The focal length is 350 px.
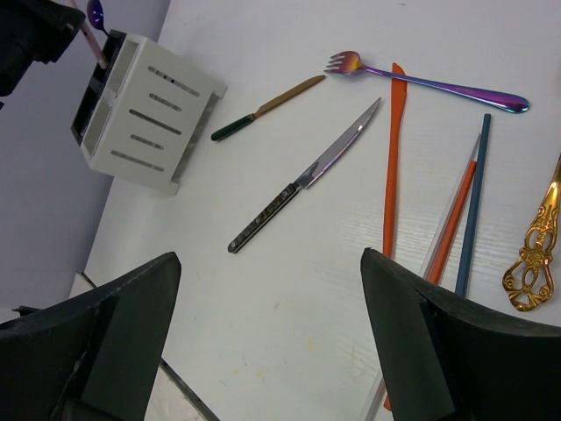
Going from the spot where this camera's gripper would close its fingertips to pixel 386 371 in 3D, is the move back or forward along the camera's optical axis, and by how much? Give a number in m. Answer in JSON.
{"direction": "back", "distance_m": 0.033}

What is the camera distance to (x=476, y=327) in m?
0.066

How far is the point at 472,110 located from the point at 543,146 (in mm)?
57

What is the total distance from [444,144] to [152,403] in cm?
46.5

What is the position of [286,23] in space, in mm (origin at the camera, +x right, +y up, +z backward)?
(5, 251, -455)

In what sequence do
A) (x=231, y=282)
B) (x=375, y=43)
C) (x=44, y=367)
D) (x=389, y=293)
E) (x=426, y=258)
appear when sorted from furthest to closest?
(x=231, y=282) → (x=375, y=43) → (x=426, y=258) → (x=389, y=293) → (x=44, y=367)

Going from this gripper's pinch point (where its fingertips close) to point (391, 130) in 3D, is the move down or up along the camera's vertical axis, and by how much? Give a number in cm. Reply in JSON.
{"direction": "up", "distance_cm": 9.1}

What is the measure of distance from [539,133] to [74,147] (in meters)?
0.809

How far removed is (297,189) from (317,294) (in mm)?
109

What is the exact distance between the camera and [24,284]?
721 millimetres

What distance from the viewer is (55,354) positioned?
0.068 m

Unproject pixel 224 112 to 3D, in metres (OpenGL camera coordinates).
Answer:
(-0.084, 0.147, -0.506)

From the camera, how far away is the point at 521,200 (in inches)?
8.68

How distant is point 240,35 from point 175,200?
275 millimetres

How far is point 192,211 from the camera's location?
0.502m

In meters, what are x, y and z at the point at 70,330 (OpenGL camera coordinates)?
(-0.045, -0.025, -0.073)

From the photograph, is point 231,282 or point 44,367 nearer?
point 44,367

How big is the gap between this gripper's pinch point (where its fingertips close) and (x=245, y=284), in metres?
0.245

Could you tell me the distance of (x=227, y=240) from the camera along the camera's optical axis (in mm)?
426

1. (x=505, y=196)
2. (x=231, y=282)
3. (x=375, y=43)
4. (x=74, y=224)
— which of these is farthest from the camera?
(x=74, y=224)

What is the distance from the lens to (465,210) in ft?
0.799

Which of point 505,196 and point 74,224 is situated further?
point 74,224

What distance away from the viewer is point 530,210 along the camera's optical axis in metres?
0.216

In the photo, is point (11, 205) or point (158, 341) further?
point (11, 205)

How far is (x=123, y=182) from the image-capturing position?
723 millimetres

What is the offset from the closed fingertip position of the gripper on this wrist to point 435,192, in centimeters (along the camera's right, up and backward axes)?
(12.1, 3.5, -11.2)

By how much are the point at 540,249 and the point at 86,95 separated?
649 mm
